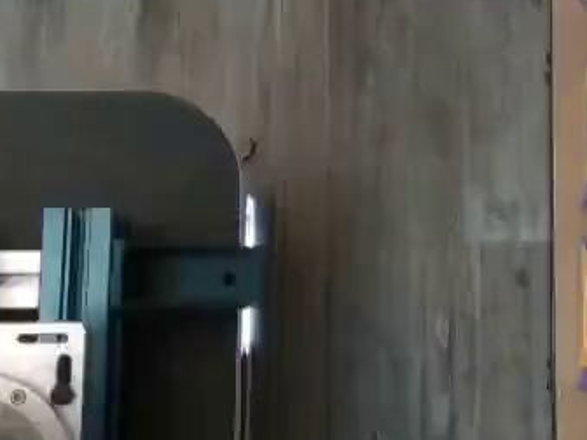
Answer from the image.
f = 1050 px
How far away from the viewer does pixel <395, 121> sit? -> Around 1.068 m.
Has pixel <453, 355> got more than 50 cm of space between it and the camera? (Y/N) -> Y.
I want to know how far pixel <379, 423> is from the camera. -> About 1.031 m from the camera.
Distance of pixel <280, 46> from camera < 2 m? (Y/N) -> Y.
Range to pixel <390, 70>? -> It's roughly 1.076 m from the lens.
